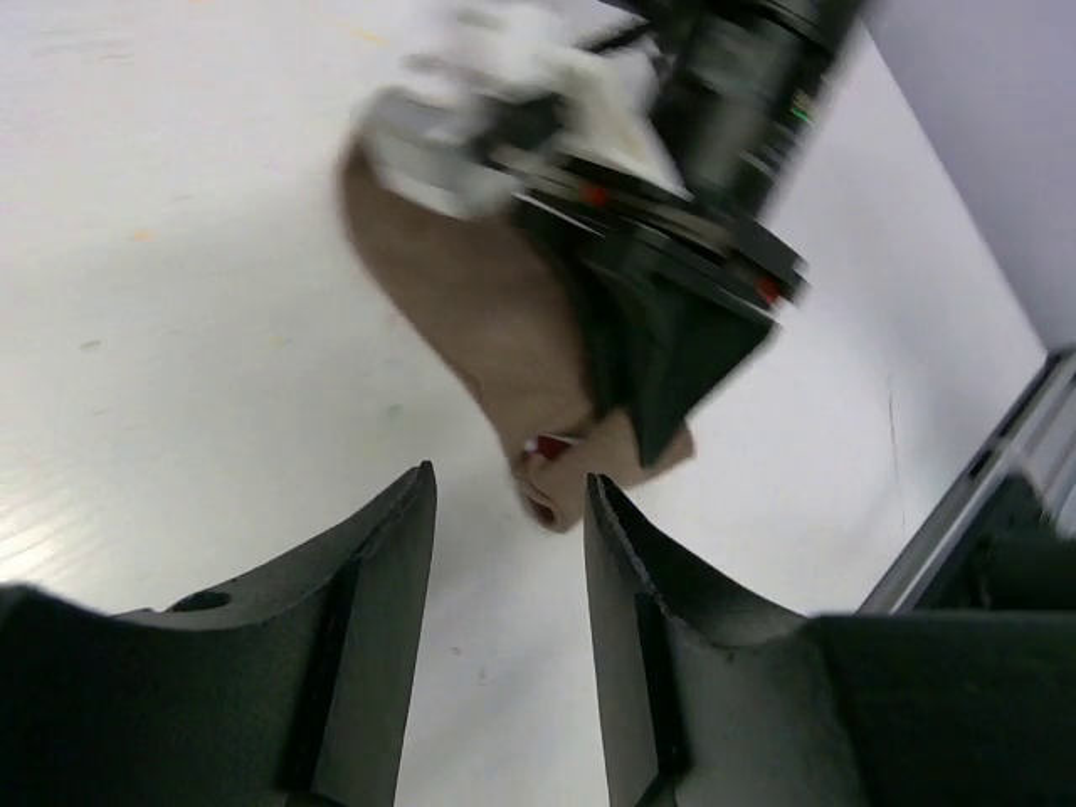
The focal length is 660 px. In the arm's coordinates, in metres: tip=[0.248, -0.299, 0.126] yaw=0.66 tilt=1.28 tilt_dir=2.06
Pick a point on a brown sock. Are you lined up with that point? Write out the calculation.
Brown sock: at (468, 281)
Where the gripper would land if lowered straight down: (365, 545)
Offset right in the image ≈ 0.030 m
Offset up in the image ≈ 0.115 m
Image right, in the arm's axes = (cos(yaw), sin(yaw)) = (cos(0.66), sin(0.66)) = (0.790, 0.613)
Image up, in the arm's axes = (-sin(yaw), cos(yaw)) = (-0.613, 0.790)
Move = offset right × image right + offset up × image up = 0.030 × (0.790, 0.613) + 0.115 × (-0.613, 0.790) = (-0.047, 0.109) m
New position = tip + move = (0.248, -0.299) + (-0.047, 0.109) = (0.201, -0.190) m
Length of the move = √((-0.047)² + 0.109²) = 0.119 m
Lined up (within 0.02 m)? 0.119 ≥ 0.02, so no
